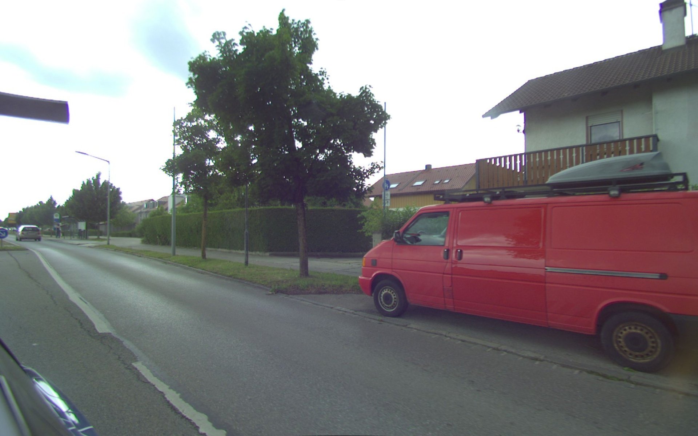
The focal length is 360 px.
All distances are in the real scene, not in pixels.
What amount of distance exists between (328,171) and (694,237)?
6.72 meters

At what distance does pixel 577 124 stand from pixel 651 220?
11.2 metres

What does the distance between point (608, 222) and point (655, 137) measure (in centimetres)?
938

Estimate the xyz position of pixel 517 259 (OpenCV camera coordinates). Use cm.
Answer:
(221, 53, 461)

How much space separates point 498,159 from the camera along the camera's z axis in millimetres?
13508

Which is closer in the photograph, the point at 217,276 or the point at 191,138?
the point at 217,276

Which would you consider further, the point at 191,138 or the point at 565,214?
the point at 191,138

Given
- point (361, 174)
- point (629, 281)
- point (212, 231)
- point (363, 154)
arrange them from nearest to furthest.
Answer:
point (629, 281) < point (363, 154) < point (361, 174) < point (212, 231)

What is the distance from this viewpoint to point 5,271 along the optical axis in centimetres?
1165

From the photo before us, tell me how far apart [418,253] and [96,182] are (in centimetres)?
4310

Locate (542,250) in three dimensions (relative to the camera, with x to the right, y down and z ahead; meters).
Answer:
(2.43, 0.40, 4.43)

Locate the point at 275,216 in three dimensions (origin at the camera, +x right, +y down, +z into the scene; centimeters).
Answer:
(-317, -2, 1681)

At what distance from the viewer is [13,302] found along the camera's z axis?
22.3 ft

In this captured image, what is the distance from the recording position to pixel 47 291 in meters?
7.92

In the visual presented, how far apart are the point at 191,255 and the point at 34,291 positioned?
1023 centimetres

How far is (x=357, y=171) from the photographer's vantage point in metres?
9.69

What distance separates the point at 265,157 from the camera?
10.7 metres

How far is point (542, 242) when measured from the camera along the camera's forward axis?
14.6ft

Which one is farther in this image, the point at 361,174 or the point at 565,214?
the point at 361,174

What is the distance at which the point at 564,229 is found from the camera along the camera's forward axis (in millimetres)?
4341

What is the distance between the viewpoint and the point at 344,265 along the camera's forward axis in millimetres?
13113

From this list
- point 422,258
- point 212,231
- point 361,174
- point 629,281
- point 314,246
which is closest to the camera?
point 629,281

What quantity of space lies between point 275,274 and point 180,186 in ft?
22.2
